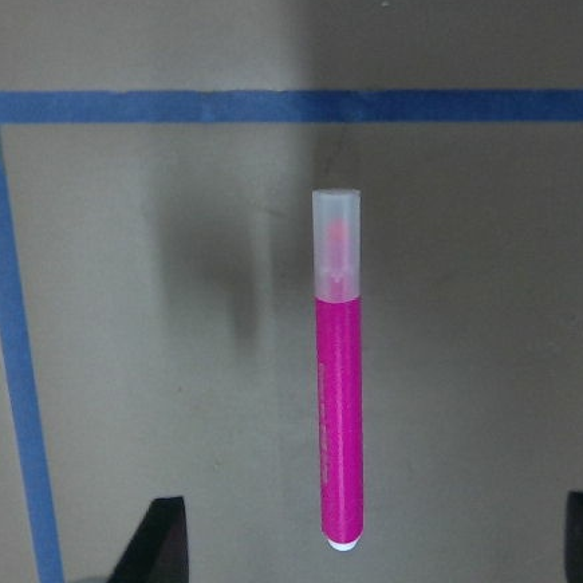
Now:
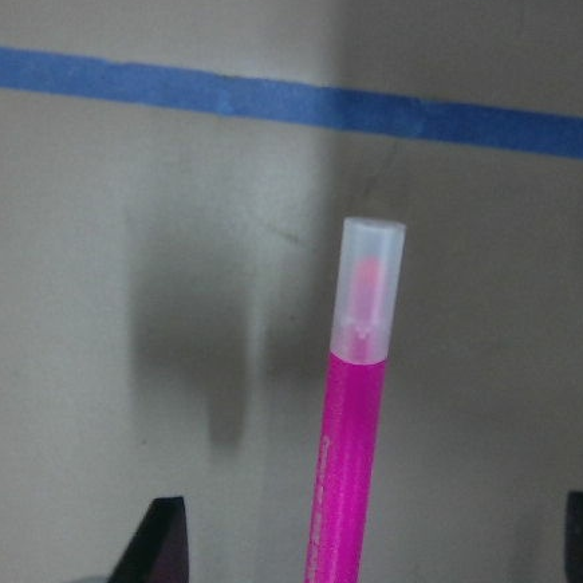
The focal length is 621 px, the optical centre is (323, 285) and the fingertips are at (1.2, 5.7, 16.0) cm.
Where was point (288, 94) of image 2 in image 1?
[256, 100]
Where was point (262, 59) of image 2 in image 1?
[232, 75]
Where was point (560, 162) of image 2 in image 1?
[474, 127]
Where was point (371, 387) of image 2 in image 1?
[352, 320]
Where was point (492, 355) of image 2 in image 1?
[443, 284]
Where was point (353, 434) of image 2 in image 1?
[342, 360]
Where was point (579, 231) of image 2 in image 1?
[495, 179]
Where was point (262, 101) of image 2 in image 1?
[236, 108]
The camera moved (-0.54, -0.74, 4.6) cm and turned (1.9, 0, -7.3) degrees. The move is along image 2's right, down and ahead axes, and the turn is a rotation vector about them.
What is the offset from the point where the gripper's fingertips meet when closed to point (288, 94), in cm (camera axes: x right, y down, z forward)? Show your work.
Same point in image 1: (256, 100)
Lens distortion: small
With the camera's turn undone = (256, 100) rotated by (-1.9, 0, 7.3) degrees = (279, 115)
Parallax in y = 115 - 94 = 21 px
Pixels from centre = 115 - 285 = -170 px
Depth = (focal length × move down - pixels from centre × move ahead) / parallax = (621 × (-0.74) - (-170) × 4.6) / 21 = (-459.54 - (-782)) / 21 = 322.46 / 21 = 15.4 cm
Right of the camera = (x - centre x) × depth / focal length = (288 - 323) × 15.4 / 621 = -0.9 cm
Down from the camera = (y - centre y) × depth / focal length = (94 - 285) × 15.4 / 621 = -4.7 cm
Offset = (right, down, depth) - fingertips = (-0.9, -4.7, 15.4) - (1.2, 5.7, 16.0) = (-2.1, -10.4, -0.6) cm
Would the fingertips close on that exact spot? no
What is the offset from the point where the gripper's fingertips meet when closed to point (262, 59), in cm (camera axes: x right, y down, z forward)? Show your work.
Same point in image 1: (232, 75)
Lens distortion: small
With the camera's turn undone = (232, 75) rotated by (-1.9, 0, 7.3) degrees = (259, 88)
Parallax in y = 88 - 59 = 29 px
Pixels from centre = 88 - 285 = -197 px
Depth = (focal length × move down - pixels from centre × move ahead) / parallax = (621 × (-0.74) - (-197) × 4.6) / 29 = (-459.54 - (-906.2)) / 29 = 446.66 / 29 = 15.4 cm
Right of the camera = (x - centre x) × depth / focal length = (262 - 323) × 15.4 / 621 = -1.5 cm
Down from the camera = (y - centre y) × depth / focal length = (59 - 285) × 15.4 / 621 = -5.6 cm
Offset = (right, down, depth) - fingertips = (-1.5, -5.6, 15.4) - (1.2, 5.7, 16.0) = (-2.7, -11.3, -0.6) cm
Would the fingertips close on that exact spot? no
